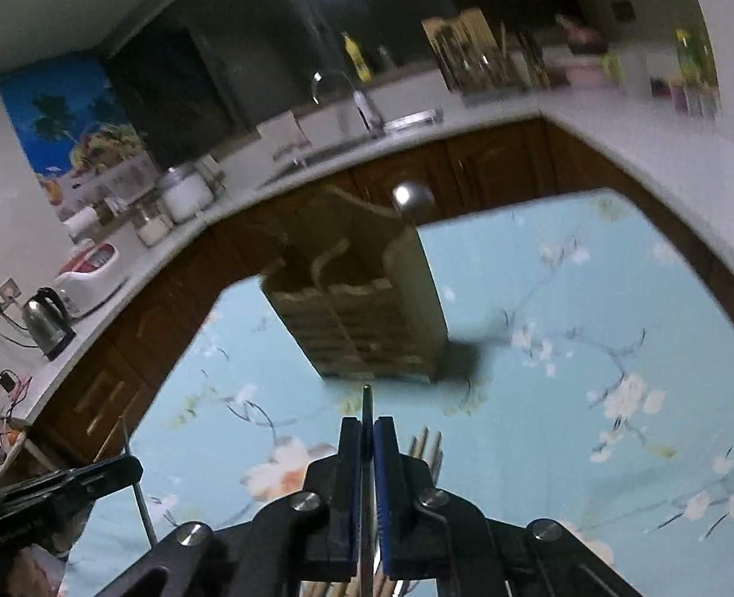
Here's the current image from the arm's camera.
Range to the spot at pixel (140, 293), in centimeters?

116.8cm.

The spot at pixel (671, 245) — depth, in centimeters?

35.2cm.

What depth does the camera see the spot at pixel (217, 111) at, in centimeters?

192.8cm.

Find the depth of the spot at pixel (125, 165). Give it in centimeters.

185.6cm.

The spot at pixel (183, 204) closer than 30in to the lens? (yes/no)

No.

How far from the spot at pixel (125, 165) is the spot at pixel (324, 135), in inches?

50.9in.

